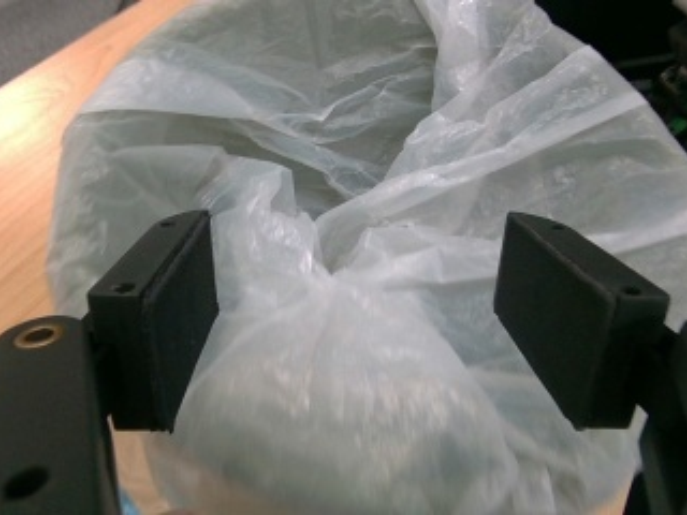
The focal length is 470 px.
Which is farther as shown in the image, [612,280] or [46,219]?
[46,219]

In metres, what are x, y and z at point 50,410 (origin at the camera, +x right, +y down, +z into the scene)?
(-0.036, 0.019, 0.056)

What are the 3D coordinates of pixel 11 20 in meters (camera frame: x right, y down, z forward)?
(-1.010, -0.722, 1.377)

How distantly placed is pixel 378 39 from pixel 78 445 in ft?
0.715

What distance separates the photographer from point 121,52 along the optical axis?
0.457 meters

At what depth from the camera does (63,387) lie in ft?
0.195

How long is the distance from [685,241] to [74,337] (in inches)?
6.85

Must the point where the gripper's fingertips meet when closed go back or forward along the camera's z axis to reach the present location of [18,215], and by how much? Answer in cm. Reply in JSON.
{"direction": "forward", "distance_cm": 24.7}

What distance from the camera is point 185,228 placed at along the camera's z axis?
9.7cm

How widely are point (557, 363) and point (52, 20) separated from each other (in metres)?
1.772

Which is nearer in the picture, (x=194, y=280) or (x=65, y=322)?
(x=65, y=322)

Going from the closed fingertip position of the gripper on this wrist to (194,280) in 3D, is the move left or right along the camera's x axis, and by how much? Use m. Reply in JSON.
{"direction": "left", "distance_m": 0.032}

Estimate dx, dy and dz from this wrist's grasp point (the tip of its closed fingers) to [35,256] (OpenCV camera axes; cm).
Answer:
(-23.2, 0.4, 23.2)

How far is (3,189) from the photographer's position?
1.198 ft

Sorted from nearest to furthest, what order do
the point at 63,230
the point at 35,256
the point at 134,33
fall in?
the point at 63,230 < the point at 35,256 < the point at 134,33

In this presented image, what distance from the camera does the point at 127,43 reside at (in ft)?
1.522

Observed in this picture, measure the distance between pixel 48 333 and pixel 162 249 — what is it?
0.024 metres

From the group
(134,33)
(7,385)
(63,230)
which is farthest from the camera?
(134,33)

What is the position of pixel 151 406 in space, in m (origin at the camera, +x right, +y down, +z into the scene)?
(-0.033, 0.025, 0.078)

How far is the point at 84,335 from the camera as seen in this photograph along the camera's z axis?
0.071 metres

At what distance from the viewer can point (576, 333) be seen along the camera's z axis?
84mm

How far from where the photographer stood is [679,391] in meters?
0.066

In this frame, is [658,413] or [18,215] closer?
[658,413]

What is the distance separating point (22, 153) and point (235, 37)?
0.291 m

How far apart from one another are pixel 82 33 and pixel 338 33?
1.520 meters

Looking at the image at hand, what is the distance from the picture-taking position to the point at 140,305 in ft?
0.236

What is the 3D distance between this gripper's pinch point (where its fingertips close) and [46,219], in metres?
0.342
